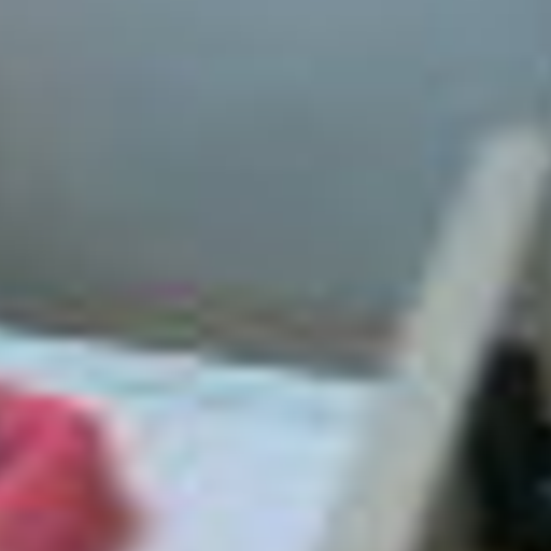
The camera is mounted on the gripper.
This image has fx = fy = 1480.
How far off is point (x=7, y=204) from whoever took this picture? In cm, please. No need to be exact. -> 54
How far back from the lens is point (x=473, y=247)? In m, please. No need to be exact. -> 0.28
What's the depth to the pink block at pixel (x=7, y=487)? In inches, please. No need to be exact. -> 12
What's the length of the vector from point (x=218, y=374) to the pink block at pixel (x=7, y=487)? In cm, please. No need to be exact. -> 8
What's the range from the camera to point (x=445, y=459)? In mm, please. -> 247
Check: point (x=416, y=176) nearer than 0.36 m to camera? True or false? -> False.
